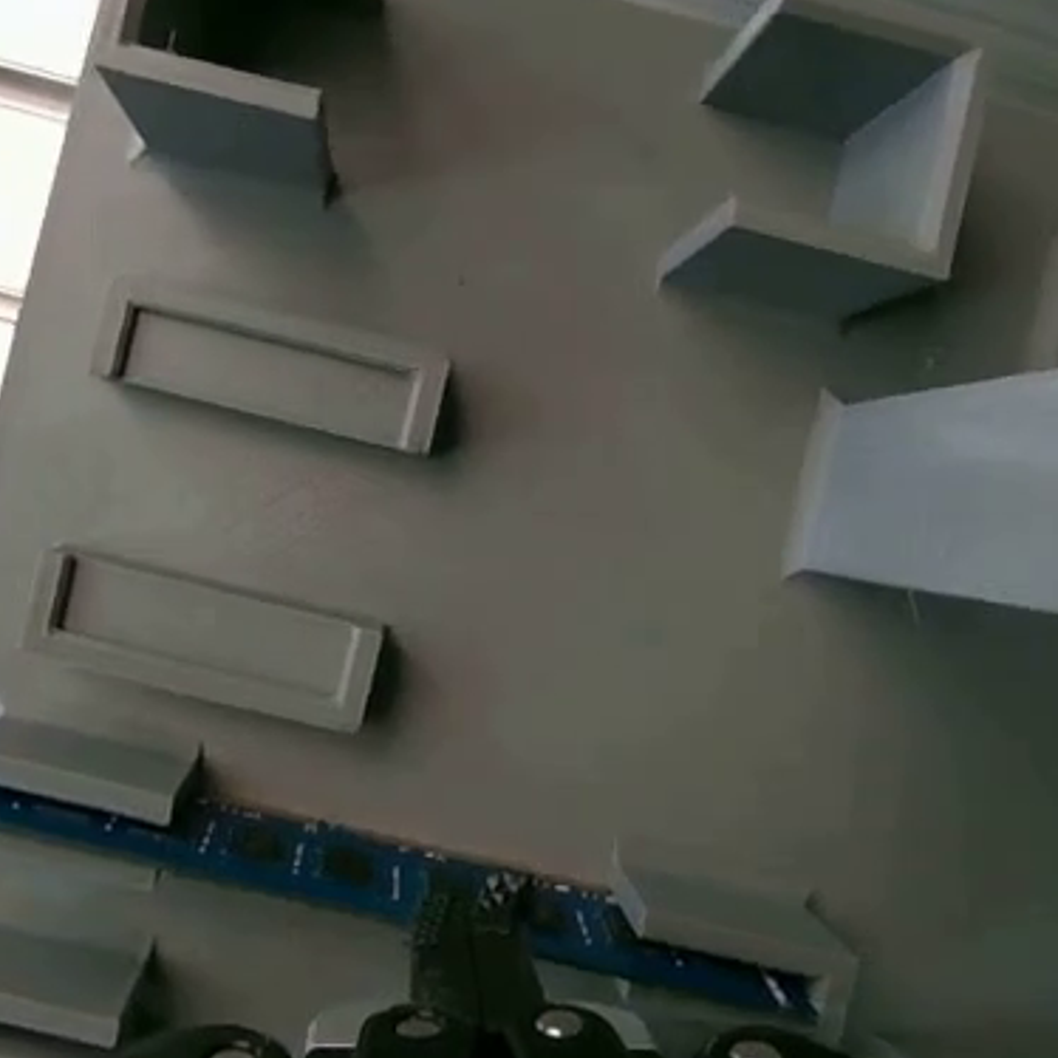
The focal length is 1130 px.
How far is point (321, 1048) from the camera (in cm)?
11.5
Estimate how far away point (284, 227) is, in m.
0.20
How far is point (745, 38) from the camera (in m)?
0.17
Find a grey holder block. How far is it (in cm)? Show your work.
Position in the image: (159, 629)
Edge pixels: (34, 597), (371, 682)
Size in the image = sqrt((371 - 34)^2 + (682 - 597)^2) = 348 px
Physical size: about 5.7 cm
Depth = focal length * physical size / size in the image = 1130 * 5.7 / 348 = 18.5 cm
